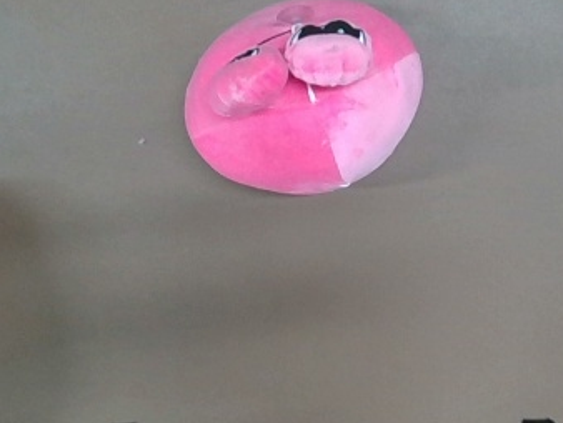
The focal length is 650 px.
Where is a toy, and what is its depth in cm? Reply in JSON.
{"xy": [302, 97], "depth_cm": 43.9}
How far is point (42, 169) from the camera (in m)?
0.601
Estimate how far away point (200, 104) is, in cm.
48.2
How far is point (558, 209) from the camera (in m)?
0.599
